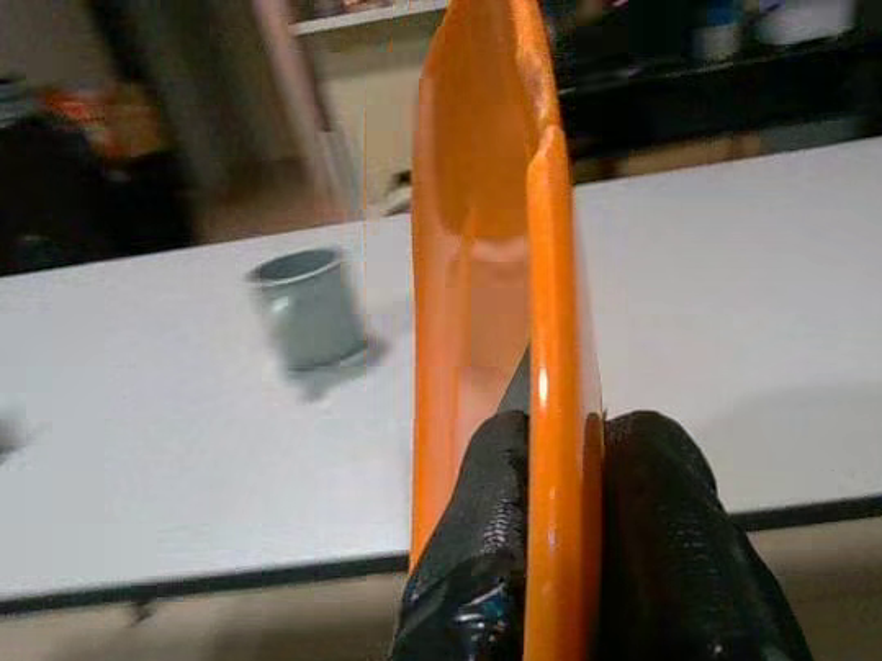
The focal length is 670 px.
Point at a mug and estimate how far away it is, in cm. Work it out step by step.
Location: (303, 293)
Edges: (269, 322), (350, 296)
Apparent span = √((350 − 269)² + (322 − 296)²) = 85 px
Actual span ≈ 6.4 cm
Depth = focal length × actual span / apparent span = 670 × 6.4 / 85 = 50.4 cm
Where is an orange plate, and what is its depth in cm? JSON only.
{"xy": [499, 285], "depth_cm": 17.1}
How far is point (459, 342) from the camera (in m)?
0.20
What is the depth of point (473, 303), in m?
0.18
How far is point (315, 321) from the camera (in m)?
0.51
